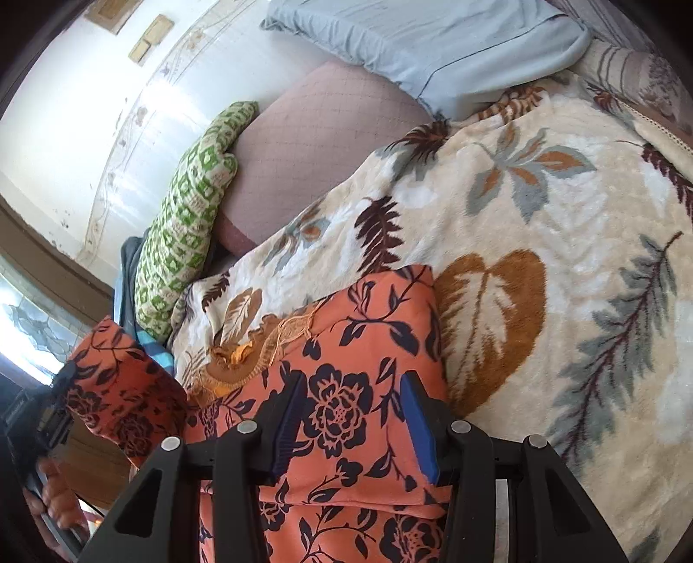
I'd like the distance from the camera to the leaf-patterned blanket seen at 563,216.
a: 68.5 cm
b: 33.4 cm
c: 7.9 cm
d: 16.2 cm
d
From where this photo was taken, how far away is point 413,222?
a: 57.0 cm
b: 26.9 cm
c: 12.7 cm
b
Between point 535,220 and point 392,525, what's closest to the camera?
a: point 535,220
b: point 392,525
b
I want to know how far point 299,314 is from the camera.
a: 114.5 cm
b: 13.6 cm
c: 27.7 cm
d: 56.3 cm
c
